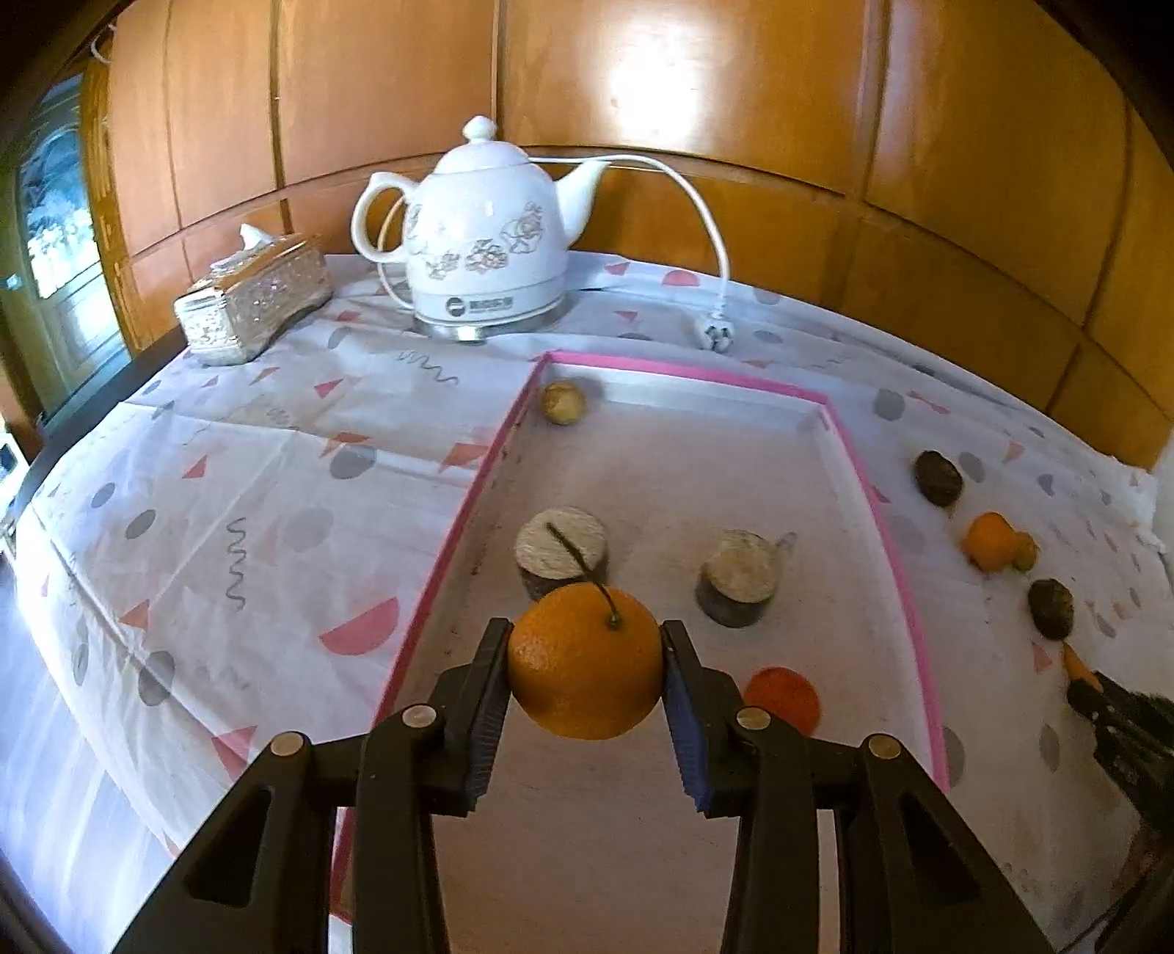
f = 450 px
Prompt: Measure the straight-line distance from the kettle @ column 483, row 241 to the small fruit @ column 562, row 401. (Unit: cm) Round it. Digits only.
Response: 17

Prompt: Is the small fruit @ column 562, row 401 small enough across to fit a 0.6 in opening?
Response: No.

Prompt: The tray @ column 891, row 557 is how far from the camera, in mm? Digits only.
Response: 167

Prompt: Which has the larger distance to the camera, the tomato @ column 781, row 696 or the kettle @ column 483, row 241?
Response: kettle

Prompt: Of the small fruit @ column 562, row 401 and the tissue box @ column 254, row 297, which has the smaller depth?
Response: small fruit

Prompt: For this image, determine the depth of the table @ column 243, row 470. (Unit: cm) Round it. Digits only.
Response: 24

